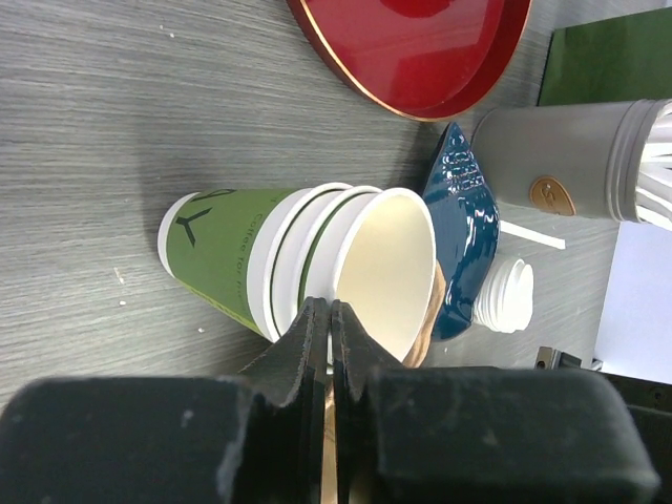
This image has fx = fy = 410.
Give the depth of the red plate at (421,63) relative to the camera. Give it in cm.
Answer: 36.0 cm
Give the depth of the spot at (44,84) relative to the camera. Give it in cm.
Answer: 20.6 cm
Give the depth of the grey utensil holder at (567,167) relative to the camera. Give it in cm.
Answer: 36.3 cm
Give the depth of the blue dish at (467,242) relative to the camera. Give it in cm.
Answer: 43.1 cm
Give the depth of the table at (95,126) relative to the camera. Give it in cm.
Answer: 22.3 cm
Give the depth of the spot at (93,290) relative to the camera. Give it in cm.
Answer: 23.9 cm
